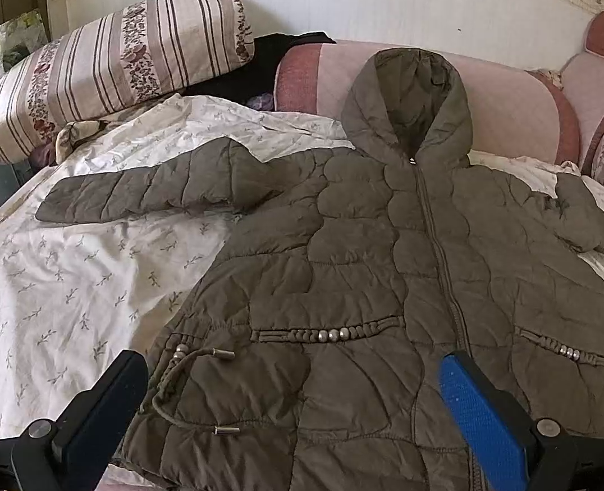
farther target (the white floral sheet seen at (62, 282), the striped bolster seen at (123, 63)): the striped bolster
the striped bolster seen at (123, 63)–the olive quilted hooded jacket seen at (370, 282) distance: 28.5 in
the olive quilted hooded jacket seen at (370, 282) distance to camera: 13.7 in
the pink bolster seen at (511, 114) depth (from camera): 27.0 in
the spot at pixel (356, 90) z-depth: 24.4 in
